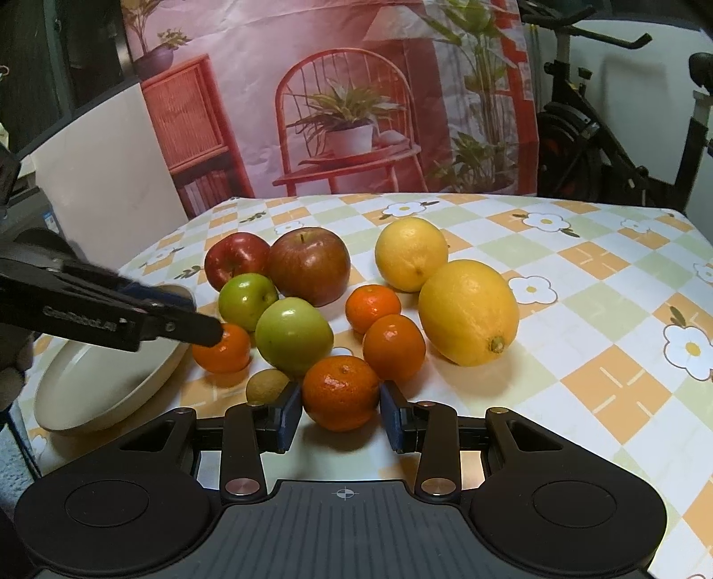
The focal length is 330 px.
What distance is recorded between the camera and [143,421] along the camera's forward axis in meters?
0.200

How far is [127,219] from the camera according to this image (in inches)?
42.73

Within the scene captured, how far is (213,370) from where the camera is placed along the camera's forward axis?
21.6 centimetres

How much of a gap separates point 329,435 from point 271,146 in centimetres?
87.3

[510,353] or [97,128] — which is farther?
[97,128]

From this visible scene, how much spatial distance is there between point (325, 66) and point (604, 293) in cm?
89.2

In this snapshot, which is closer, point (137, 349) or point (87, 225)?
point (137, 349)

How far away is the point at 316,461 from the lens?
158mm

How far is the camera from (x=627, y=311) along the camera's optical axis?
0.577ft

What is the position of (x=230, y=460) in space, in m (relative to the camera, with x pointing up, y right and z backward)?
(-0.034, -0.025, -0.067)

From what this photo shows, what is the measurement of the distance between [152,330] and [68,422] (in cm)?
16.9

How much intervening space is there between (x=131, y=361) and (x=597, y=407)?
35.2 cm

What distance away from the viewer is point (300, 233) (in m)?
0.257

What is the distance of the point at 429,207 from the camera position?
39.8 centimetres

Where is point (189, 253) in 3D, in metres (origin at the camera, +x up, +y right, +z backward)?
(0.088, -0.230, -0.461)

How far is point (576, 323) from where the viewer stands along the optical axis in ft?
0.606

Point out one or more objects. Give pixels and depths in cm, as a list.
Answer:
- tablecloth (593,267): 22.5 cm
- cream plate (103,388): 23.7 cm
